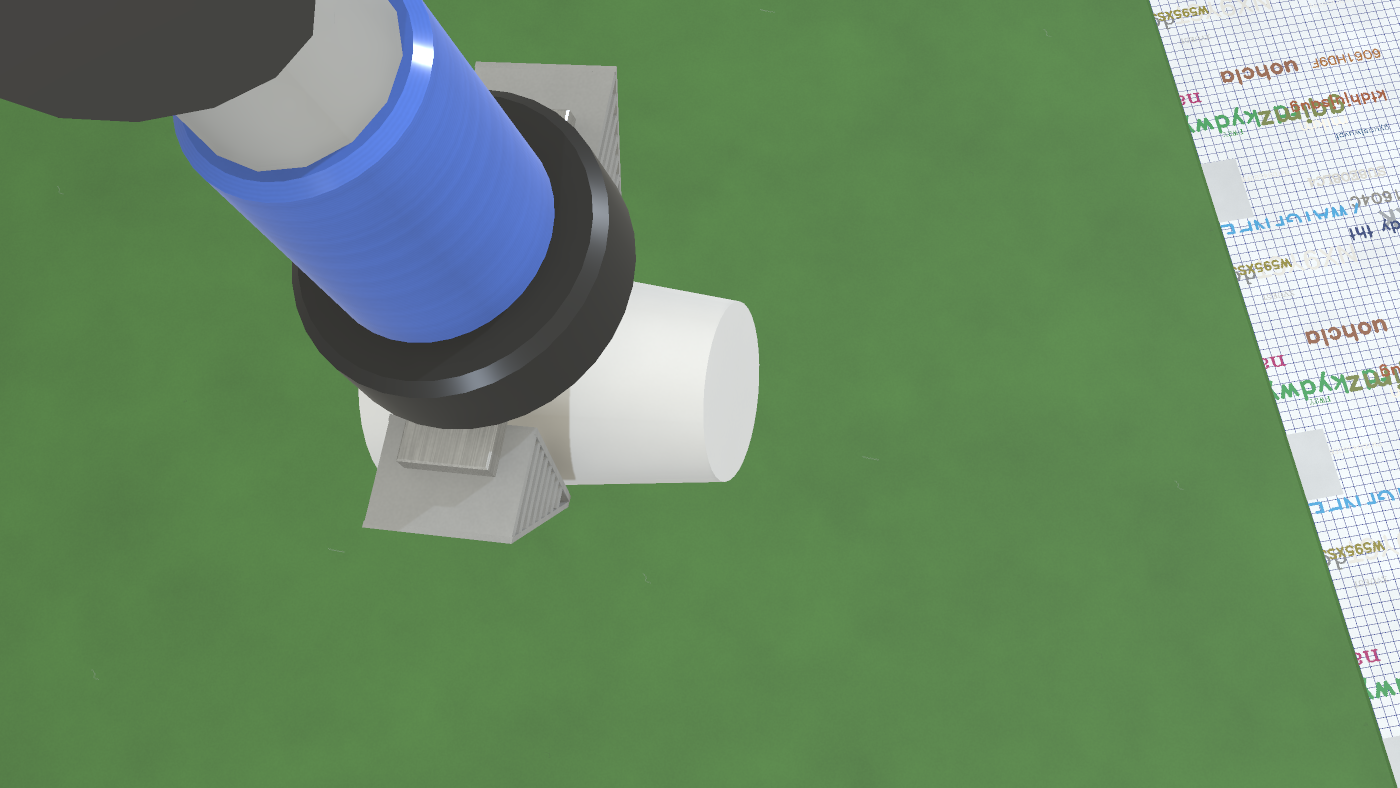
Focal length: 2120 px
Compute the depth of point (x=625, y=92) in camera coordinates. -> 92.1 centimeters.
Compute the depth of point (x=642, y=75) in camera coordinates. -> 92.5 centimeters.
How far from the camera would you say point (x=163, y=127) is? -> 91.5 centimeters.
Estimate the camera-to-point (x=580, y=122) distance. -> 53.1 centimeters.
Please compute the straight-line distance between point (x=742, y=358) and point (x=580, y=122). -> 7.9 centimeters.
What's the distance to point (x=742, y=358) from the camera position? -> 56.5 centimeters.
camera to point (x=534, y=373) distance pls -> 48.1 centimeters.
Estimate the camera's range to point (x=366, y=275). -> 44.5 centimeters.
